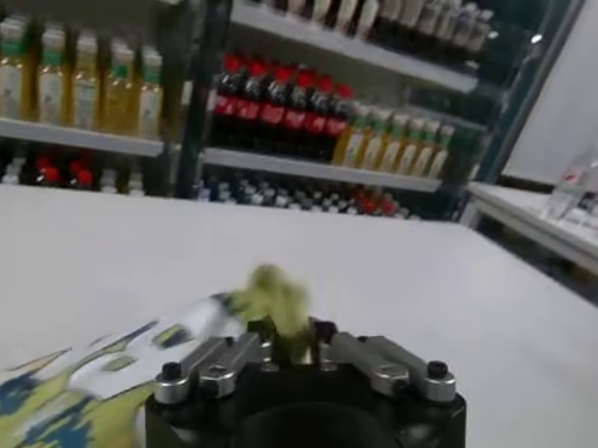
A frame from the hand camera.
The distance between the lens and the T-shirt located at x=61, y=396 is 24 centimetres.
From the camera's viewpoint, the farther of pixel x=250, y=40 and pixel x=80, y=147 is pixel x=250, y=40.
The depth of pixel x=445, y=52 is 131 centimetres.
